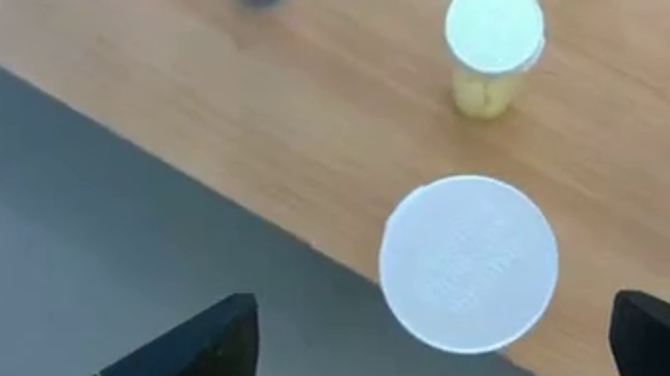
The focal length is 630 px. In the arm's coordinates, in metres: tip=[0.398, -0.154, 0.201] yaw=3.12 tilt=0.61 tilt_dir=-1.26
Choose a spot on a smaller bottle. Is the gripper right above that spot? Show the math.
Smaller bottle: at (491, 39)
Where the gripper would land: (471, 335)
Gap right in the image ≈ 0.007 m
Gap up in the image ≈ 0.077 m
Image right, in the arm's axes = (cos(yaw), sin(yaw)) = (cos(3.12), sin(3.12)) = (-1.000, 0.022)
Image up, in the arm's axes = (-sin(yaw), cos(yaw)) = (-0.022, -1.000)
Move = gap right × image right + gap up × image up = 0.007 × (-1.000, 0.022) + 0.077 × (-0.022, -1.000) = (-0.009, -0.077) m
Target = tip + move = (0.398, -0.154) + (-0.009, -0.077) = (0.389, -0.231) m
Distance to move = √((-0.009)² + (-0.077)²) = 0.078 m
Lined up (within 0.02 m)? 0.078 ≥ 0.02, so no
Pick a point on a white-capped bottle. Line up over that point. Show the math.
White-capped bottle: at (470, 265)
Where the gripper would land: (471, 335)
Gap right in the image ≈ 0.000 m
Gap up in the image ≈ 0.018 m
Image right, in the arm's axes = (cos(yaw), sin(yaw)) = (cos(3.12), sin(3.12)) = (-1.000, 0.022)
Image up, in the arm's axes = (-sin(yaw), cos(yaw)) = (-0.022, -1.000)
Move = gap right × image right + gap up × image up = 0.000 × (-1.000, 0.022) + 0.018 × (-0.022, -1.000) = (0.000, -0.018) m
Target = tip + move = (0.398, -0.154) + (0.000, -0.018) = (0.398, -0.172) m
Distance to move = √(0.000² + (-0.018)²) = 0.018 m
Lined up before moving (within 0.02 m)? 0.018 < 0.02, so yes
